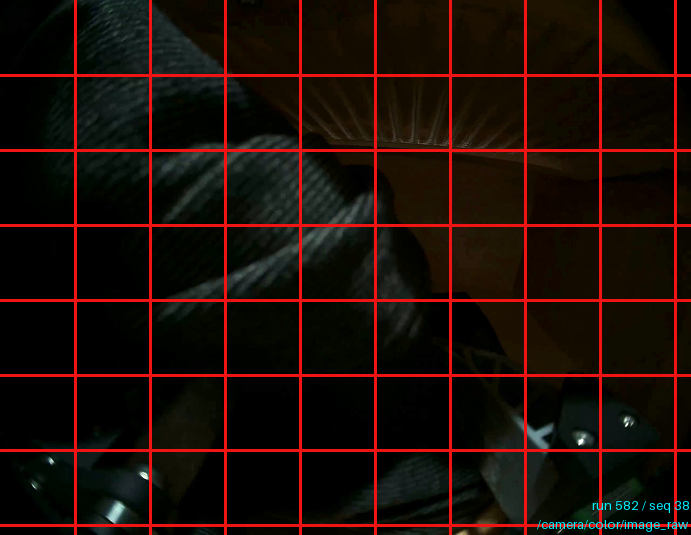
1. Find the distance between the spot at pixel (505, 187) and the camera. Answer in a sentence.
I'd say 28.6 centimetres.
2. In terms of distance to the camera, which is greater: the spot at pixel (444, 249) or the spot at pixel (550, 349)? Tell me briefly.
The spot at pixel (444, 249).
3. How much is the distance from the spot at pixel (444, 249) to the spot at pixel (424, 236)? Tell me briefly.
Straight line: 3.1 centimetres.
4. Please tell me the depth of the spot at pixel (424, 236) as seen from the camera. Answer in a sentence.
I'd say 32.0 centimetres.
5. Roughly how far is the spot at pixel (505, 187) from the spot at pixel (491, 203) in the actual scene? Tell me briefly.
Around 2.4 centimetres.
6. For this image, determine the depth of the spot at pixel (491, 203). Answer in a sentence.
That's 29.6 centimetres.
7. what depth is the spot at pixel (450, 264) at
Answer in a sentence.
The camera is 32.5 centimetres from the spot at pixel (450, 264).
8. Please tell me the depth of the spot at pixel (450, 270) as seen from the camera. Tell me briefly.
Maybe 32.6 centimetres.
